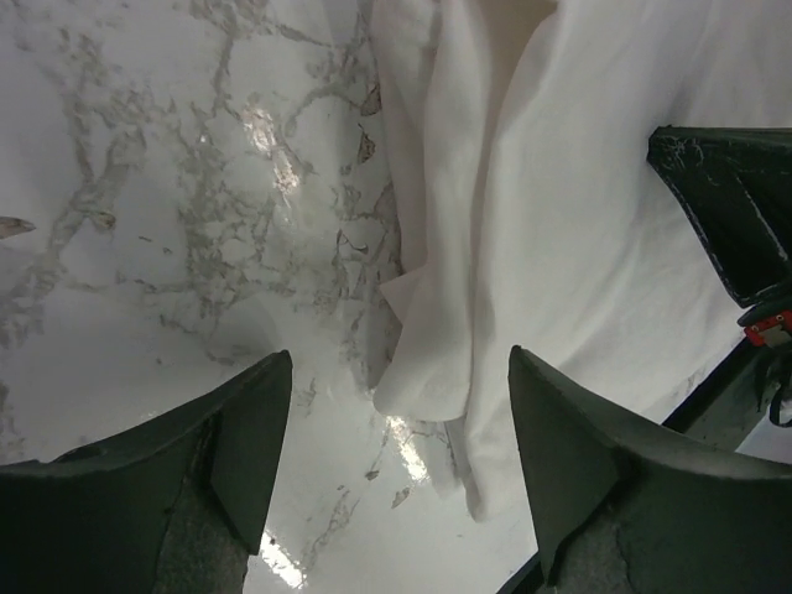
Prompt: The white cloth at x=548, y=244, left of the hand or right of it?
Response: I'm going with right.

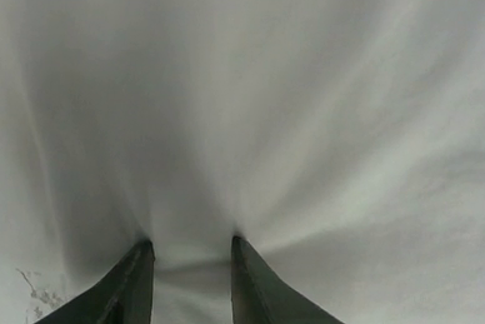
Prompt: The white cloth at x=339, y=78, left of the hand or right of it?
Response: I'm going with right.

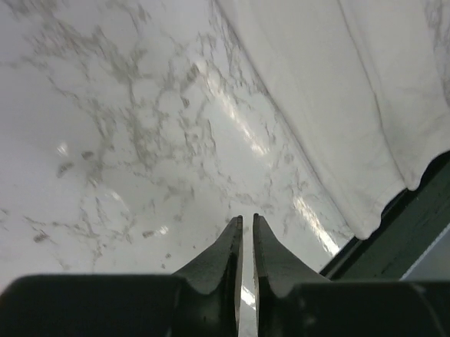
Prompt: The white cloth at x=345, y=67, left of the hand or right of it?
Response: I'm going with right.

